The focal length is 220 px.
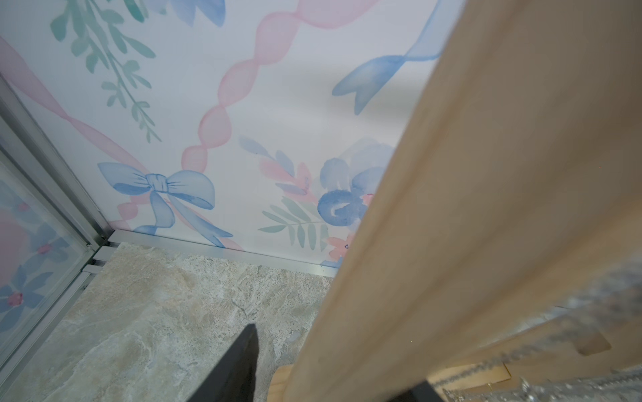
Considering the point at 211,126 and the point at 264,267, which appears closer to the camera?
the point at 211,126

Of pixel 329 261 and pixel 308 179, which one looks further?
pixel 329 261

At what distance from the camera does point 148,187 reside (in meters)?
0.288

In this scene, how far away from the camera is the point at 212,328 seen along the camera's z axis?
28.0 cm

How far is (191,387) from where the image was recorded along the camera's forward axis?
0.791 feet

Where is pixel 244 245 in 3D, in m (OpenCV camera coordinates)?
(-0.113, 0.061, 0.355)

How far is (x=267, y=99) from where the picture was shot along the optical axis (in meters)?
0.203

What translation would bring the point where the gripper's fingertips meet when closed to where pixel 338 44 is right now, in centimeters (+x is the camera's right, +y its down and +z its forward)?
(1.7, -16.5, 7.6)

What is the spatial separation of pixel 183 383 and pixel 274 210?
20.3 cm

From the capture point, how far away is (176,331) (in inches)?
10.67

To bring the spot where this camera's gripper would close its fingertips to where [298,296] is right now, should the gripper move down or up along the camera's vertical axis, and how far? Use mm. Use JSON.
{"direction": "down", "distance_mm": 74}

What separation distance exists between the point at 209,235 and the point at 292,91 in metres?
0.251

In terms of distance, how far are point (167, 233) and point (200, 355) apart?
0.591 feet

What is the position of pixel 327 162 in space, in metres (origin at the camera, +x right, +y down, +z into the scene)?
(0.012, -0.043, 0.243)

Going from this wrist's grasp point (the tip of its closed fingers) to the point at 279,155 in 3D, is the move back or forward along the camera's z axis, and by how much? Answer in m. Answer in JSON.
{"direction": "forward", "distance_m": 0.147}

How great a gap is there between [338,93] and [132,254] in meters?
0.348

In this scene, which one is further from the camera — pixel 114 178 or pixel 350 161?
pixel 114 178

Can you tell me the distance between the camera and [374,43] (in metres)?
0.170

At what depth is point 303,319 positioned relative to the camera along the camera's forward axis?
305 millimetres

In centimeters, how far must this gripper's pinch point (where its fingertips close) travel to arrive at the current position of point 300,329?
22.7

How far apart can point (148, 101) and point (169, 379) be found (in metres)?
0.269

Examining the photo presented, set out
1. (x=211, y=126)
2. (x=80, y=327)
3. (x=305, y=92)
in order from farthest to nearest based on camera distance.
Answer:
(x=80, y=327)
(x=211, y=126)
(x=305, y=92)

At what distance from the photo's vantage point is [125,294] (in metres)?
0.287

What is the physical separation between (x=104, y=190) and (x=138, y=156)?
0.092m

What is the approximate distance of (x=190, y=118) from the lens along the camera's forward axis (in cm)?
22.0

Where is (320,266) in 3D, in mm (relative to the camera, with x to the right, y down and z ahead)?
(6, 94, 361)

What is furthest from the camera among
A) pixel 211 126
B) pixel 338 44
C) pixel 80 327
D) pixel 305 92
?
pixel 80 327
